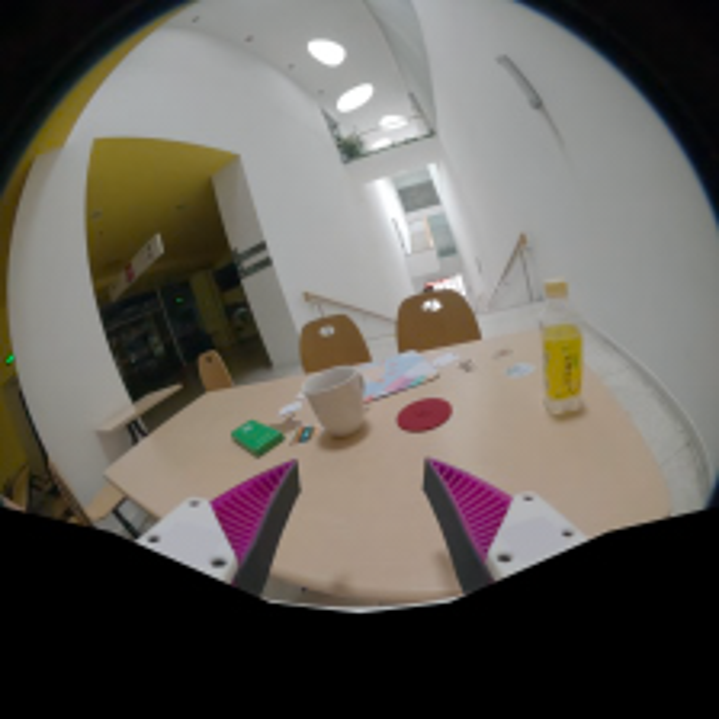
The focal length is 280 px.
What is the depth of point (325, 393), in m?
0.41
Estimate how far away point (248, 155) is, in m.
3.00
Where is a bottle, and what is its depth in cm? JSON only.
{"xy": [563, 351], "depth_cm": 27.0}
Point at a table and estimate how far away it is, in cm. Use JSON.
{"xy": [354, 483], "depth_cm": 33.6}
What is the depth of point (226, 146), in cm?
261.7
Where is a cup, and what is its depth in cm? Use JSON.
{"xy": [335, 402], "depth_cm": 41.7}
